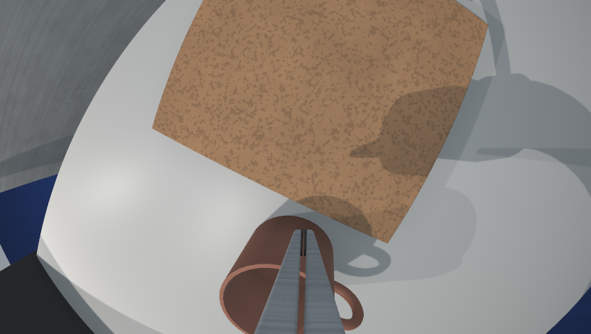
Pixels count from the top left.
left or right from the fingertips to the mug near [259, 282]: Left.
the box near [325, 97] approach depth from the gripper tips: 8.6 centimetres.
jaw tip to the point at [82, 124] distance: 31.1 centimetres.
the mug near [259, 282] depth estimate: 22.3 centimetres.
